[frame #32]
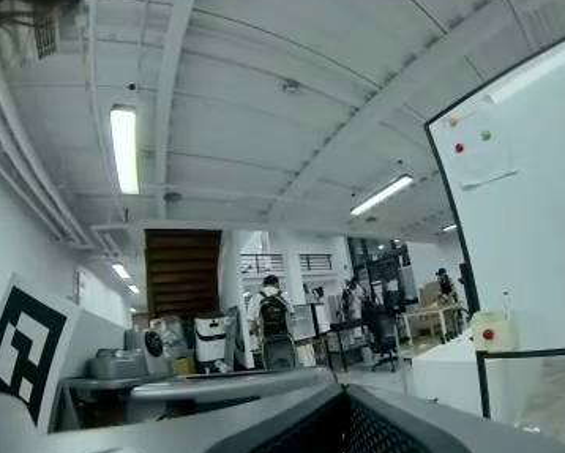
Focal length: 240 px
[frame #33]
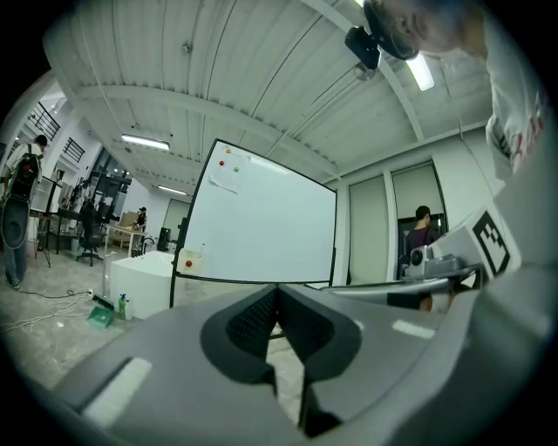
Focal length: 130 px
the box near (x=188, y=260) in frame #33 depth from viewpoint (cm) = 52
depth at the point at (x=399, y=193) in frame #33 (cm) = 158
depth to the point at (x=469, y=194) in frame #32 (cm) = 59
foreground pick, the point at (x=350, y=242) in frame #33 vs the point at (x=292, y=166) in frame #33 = point at (x=350, y=242) in frame #33
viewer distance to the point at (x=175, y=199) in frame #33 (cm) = 423
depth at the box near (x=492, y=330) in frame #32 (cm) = 40
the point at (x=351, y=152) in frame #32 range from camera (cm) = 265
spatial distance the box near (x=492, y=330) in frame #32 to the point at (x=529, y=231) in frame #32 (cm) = 29
